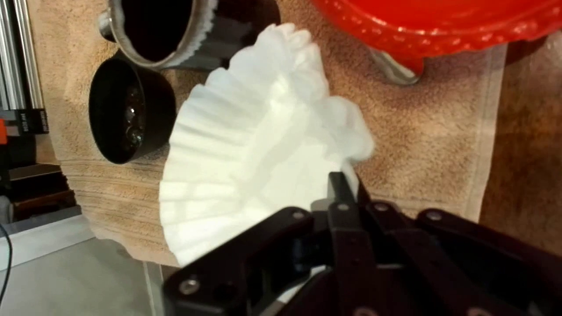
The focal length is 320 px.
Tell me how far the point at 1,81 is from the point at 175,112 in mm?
364

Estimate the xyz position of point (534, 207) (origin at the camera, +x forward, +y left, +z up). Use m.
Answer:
(0.174, -0.135, -0.026)

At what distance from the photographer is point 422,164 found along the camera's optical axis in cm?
19.5

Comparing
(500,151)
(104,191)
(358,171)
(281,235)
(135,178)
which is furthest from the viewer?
(104,191)

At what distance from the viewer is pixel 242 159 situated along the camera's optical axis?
204 millimetres

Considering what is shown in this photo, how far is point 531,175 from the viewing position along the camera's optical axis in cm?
17.2

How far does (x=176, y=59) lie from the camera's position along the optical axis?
0.17 metres

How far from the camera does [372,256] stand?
0.09 meters

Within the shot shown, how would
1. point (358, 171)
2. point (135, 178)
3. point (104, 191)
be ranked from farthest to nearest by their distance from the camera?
point (104, 191)
point (135, 178)
point (358, 171)

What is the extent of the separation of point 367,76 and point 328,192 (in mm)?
89

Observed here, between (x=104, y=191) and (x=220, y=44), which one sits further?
(x=104, y=191)

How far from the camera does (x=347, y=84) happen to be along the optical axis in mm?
211

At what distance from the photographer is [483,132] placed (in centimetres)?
17.7

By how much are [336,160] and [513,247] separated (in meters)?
0.09

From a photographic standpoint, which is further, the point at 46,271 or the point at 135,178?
the point at 46,271

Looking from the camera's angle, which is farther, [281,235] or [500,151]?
[500,151]

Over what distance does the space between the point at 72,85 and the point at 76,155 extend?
0.284 feet

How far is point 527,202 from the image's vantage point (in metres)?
0.17

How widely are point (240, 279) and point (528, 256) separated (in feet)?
0.28

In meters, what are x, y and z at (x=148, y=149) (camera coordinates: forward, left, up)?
(0.283, 0.119, 0.009)

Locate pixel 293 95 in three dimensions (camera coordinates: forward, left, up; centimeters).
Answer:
(18.4, -0.6, 3.6)

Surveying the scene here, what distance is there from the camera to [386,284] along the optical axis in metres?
0.09

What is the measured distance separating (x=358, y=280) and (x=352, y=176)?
0.08 meters
